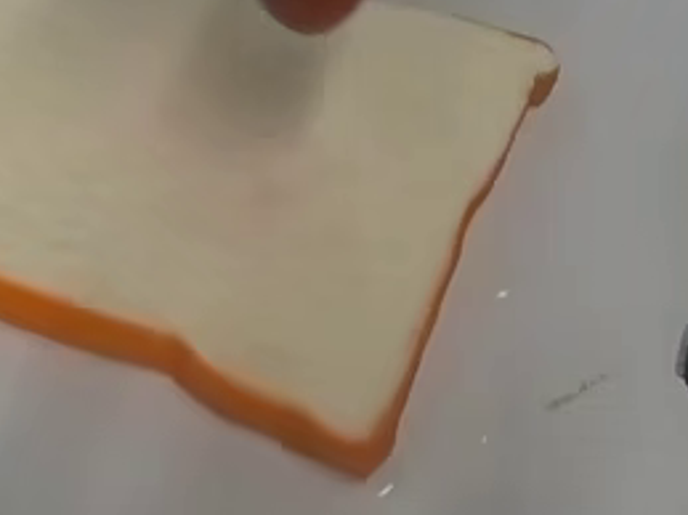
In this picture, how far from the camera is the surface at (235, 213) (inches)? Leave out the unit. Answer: 7.7
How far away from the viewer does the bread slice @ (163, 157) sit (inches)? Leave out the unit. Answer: 8.0
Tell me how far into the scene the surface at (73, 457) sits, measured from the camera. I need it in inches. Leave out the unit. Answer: 6.7
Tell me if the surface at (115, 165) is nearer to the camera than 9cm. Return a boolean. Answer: False
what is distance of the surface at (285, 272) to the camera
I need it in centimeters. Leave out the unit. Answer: 18.9
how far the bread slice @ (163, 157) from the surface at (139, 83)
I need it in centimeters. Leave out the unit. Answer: 2.2
